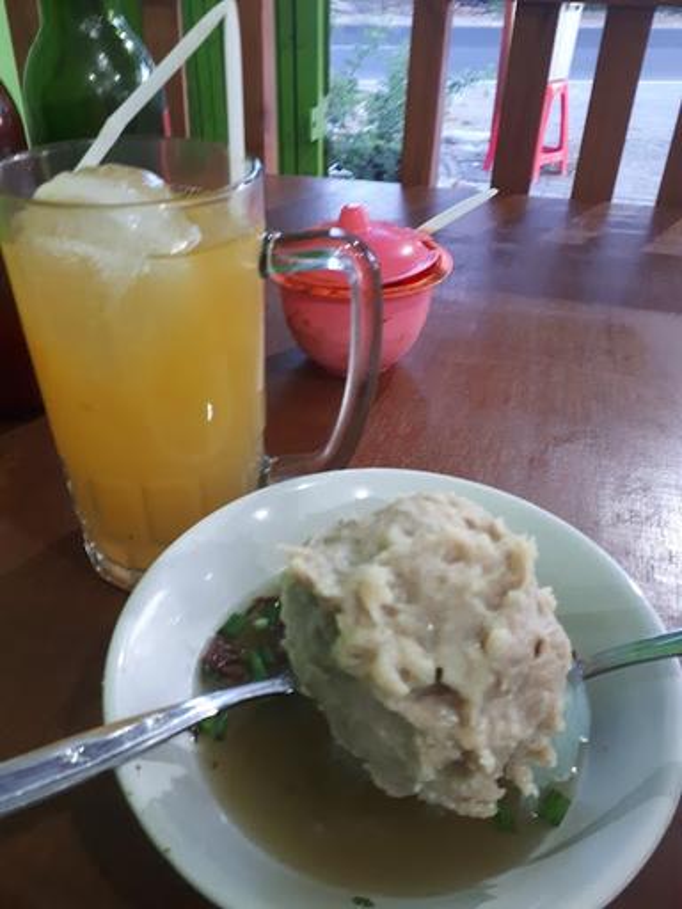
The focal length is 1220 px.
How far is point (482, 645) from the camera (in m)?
0.538
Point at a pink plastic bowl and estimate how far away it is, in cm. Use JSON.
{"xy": [334, 316], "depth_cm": 78.1}
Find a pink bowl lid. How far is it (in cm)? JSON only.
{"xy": [384, 245], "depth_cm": 79.1}
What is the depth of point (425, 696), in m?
0.537
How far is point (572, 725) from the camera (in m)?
0.587
